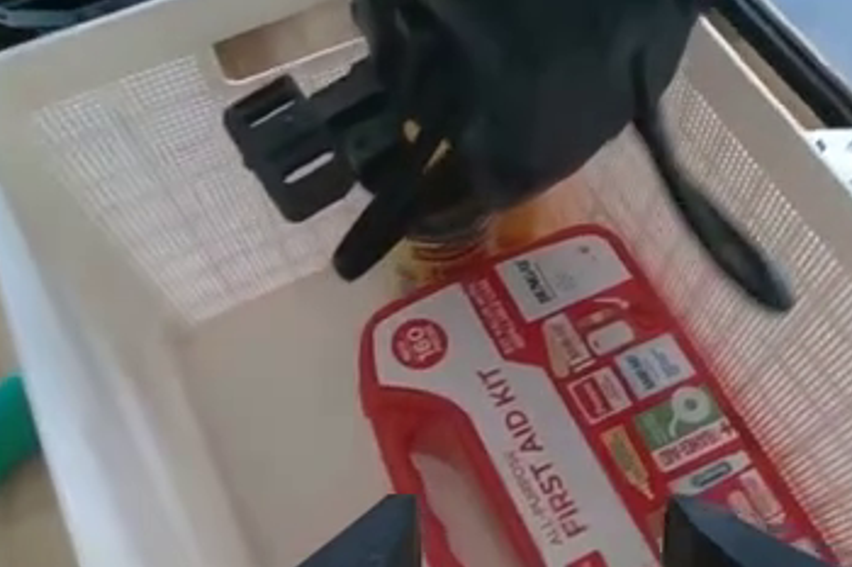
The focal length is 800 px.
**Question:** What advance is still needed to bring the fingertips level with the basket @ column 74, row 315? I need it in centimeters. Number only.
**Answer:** 22.7

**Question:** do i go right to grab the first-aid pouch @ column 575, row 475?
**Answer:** Yes

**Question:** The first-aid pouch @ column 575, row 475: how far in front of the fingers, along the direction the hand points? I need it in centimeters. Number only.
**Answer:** 24.0

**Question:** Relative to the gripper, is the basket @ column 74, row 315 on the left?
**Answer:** Yes

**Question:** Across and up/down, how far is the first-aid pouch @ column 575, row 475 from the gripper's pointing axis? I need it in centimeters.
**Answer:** 3.2 right / 11.4 down

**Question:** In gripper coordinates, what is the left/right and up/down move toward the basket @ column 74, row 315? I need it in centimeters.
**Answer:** 18.4 left / 3.2 down

